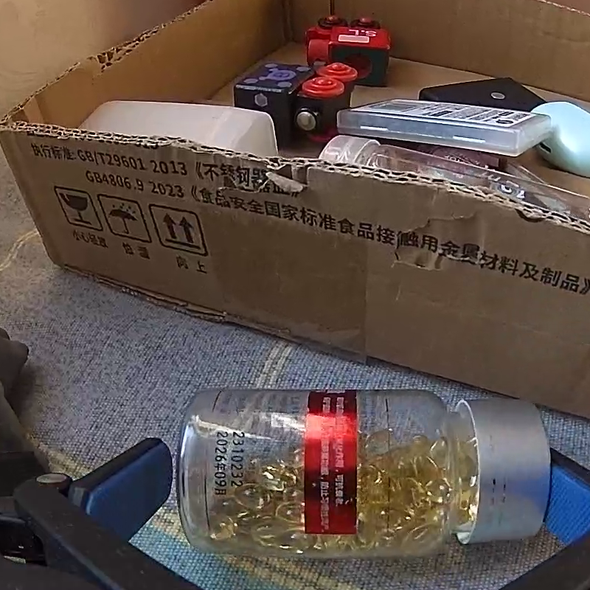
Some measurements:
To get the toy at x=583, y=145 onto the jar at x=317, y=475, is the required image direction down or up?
down
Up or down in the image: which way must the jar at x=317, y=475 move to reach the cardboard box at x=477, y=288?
up
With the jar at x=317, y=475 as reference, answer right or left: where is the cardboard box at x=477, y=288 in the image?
right
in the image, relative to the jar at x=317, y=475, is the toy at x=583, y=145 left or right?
right
